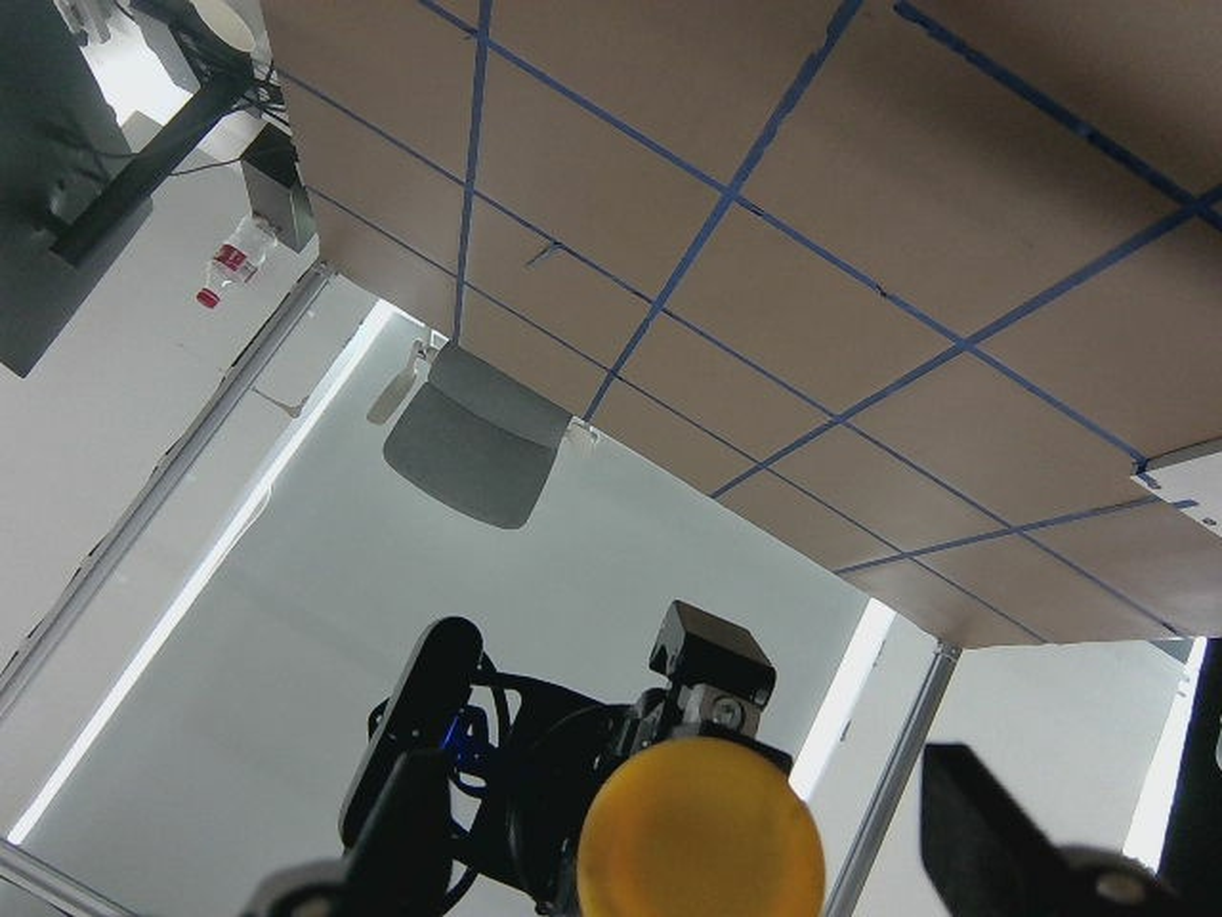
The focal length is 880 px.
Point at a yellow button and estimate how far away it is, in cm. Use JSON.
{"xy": [697, 830], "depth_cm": 16.4}
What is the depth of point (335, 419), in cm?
238.1
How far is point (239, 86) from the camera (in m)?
1.117
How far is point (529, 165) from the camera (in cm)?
85.7
